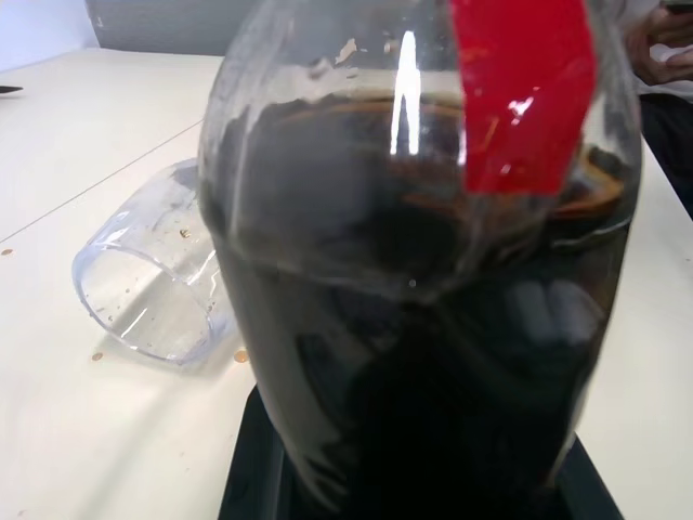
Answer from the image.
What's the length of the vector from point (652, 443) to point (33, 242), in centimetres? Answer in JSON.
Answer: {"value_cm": 32.9}
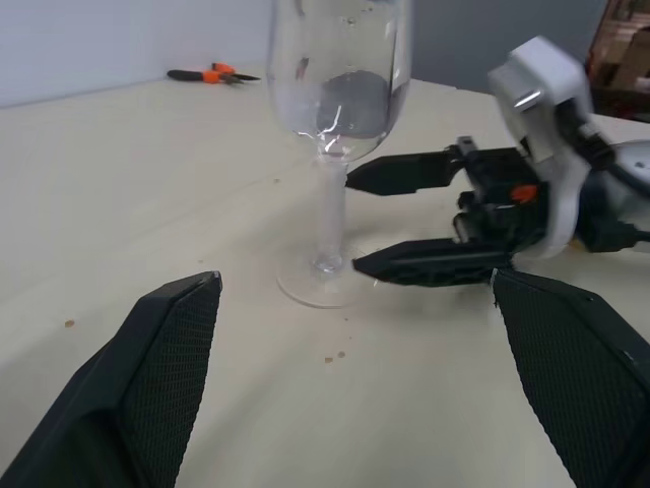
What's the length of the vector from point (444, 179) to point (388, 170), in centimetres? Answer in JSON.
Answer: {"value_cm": 4.1}
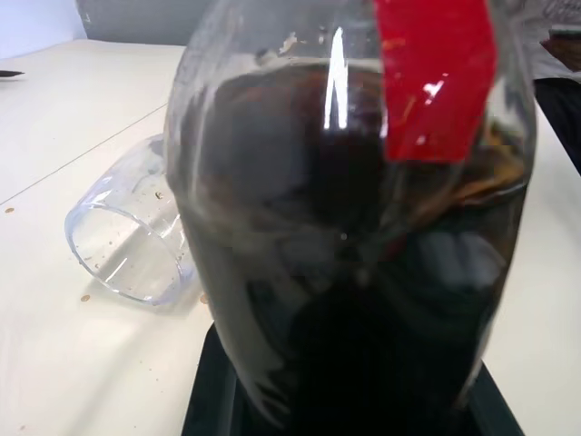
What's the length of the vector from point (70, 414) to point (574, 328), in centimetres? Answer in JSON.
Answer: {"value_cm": 22.3}
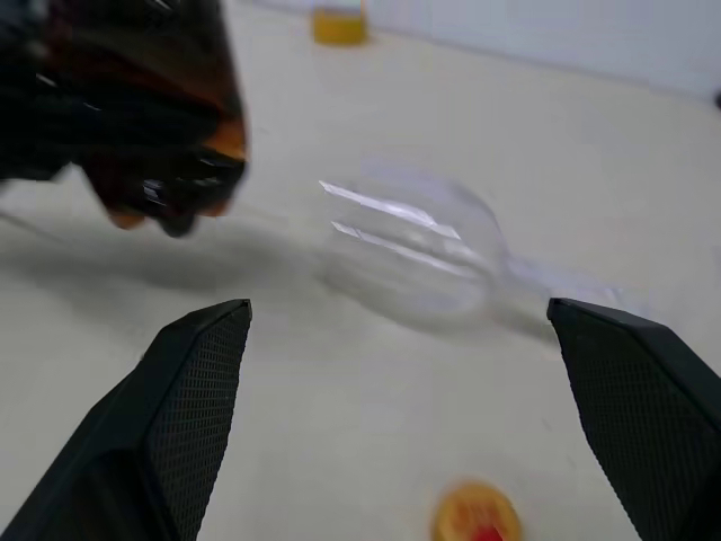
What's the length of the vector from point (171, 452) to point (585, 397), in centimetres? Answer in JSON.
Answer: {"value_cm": 7.5}
